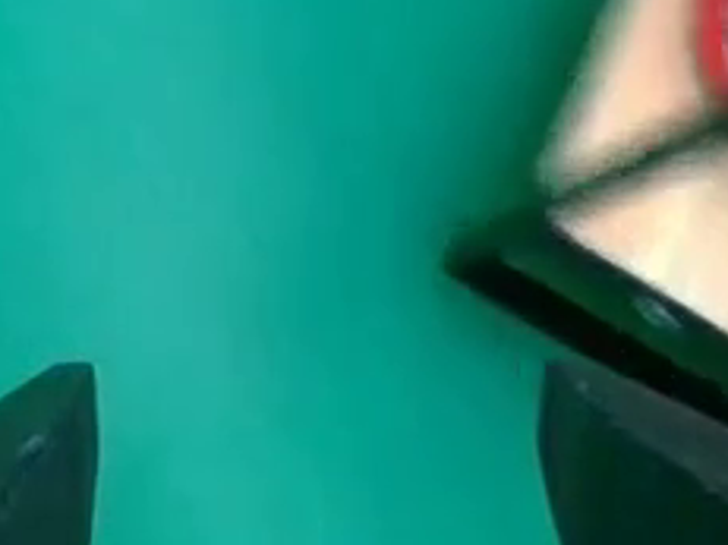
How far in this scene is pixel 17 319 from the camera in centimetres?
21.5

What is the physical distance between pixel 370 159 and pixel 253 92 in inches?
1.31

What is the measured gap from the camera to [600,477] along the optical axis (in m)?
0.096

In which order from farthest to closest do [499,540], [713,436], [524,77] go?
[524,77] > [499,540] > [713,436]

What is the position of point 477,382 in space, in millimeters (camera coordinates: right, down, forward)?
(26, 26, 252)

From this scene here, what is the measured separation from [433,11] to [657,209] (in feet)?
0.274

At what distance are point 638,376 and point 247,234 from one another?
0.346 ft

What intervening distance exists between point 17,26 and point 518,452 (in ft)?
0.510

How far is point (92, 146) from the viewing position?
230 mm

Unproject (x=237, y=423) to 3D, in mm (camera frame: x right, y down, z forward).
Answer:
(-29, 34, 228)

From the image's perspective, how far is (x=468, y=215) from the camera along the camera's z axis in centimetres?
26.2

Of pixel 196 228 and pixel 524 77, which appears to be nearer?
pixel 196 228

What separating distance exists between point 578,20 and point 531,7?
1.4cm

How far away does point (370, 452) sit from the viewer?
0.238 m

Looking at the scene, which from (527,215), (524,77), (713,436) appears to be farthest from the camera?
(524,77)

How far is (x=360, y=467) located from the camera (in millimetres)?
237

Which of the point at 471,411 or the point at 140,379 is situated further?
the point at 471,411

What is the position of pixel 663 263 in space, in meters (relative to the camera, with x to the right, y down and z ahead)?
(0.062, -0.002, 0.225)

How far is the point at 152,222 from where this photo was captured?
0.231 meters

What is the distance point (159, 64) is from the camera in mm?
241

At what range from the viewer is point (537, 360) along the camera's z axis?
260 millimetres

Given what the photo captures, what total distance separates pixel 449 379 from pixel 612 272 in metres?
0.049

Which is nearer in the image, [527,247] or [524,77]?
[527,247]
